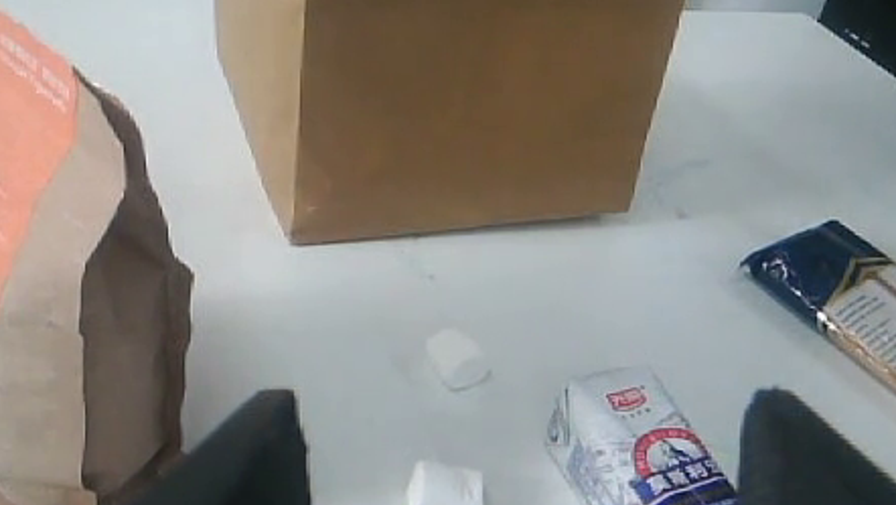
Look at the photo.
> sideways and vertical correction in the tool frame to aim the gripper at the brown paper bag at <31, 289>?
left 14.3 centimeters, then down 5.8 centimeters
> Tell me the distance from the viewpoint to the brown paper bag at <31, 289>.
about 29.6 centimeters
